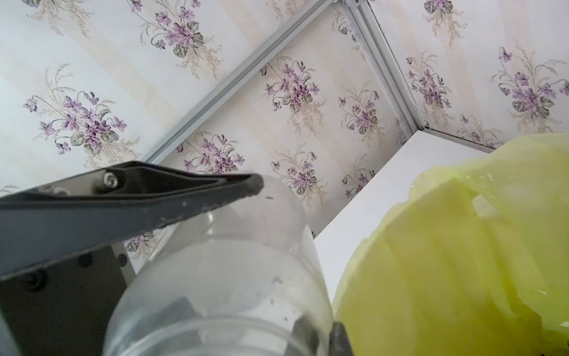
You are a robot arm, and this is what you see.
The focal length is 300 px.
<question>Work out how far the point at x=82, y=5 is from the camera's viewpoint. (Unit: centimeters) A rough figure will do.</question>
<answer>I'd say 54 cm.</answer>
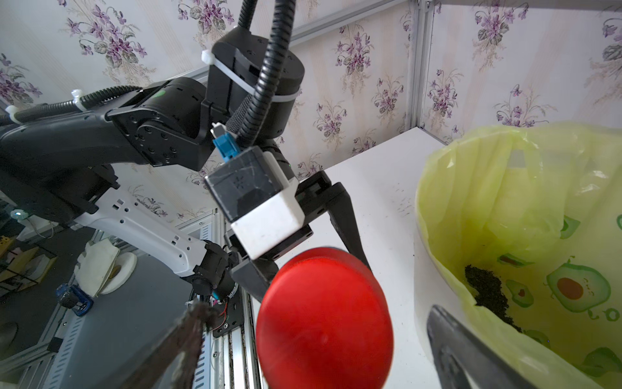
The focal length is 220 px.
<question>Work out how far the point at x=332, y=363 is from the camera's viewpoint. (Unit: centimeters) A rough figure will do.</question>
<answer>I'd say 9 cm.</answer>
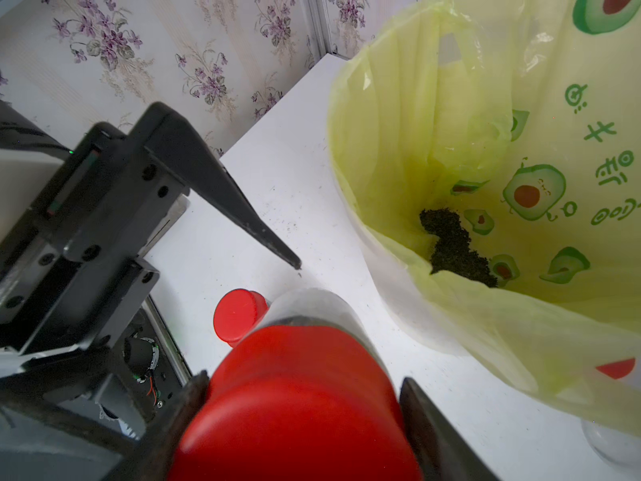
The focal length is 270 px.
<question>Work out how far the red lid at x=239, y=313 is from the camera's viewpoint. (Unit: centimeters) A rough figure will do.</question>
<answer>I'd say 34 cm.</answer>
